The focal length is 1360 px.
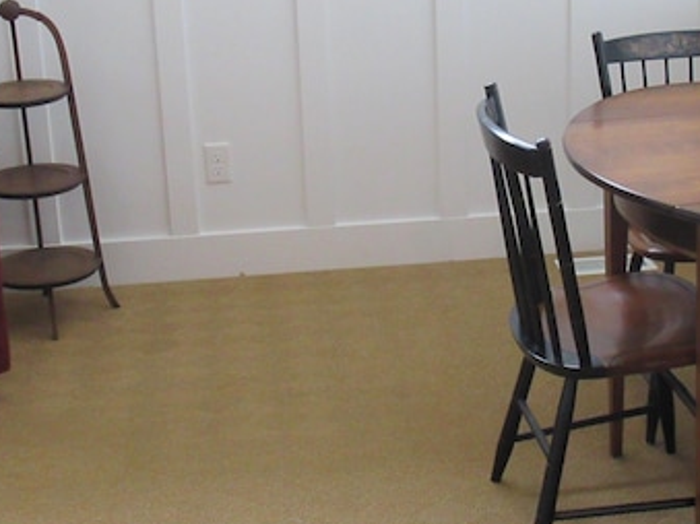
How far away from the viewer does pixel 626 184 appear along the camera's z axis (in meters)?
2.39

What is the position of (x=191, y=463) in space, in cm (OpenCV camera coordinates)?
(-35, 44, 307)

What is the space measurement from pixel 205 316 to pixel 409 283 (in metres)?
0.60

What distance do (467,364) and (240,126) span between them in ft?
3.53

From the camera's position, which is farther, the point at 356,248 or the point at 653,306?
the point at 356,248

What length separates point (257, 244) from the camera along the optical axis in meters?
4.13

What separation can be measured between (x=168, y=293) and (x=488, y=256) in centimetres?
97

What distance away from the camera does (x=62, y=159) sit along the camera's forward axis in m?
4.04

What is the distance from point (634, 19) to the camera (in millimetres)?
4025

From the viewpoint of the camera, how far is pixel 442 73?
13.1ft

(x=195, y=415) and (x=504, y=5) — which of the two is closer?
(x=195, y=415)

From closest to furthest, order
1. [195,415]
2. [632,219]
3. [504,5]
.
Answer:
[632,219] < [195,415] < [504,5]

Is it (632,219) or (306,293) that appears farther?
(306,293)

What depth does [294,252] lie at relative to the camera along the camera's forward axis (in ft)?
13.6

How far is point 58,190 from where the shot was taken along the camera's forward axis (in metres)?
3.69

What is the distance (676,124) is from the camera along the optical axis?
276 cm

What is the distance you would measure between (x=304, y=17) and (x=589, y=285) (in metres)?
1.50

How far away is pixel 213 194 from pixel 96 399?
0.90 m

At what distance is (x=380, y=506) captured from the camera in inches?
112

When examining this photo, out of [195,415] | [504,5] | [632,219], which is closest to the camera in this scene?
[632,219]

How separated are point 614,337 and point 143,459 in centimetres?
114

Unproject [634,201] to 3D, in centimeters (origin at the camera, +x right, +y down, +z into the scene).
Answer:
(50, -11, 236)

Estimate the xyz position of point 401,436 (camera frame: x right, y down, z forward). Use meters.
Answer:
(0.12, 0.40, 3.12)
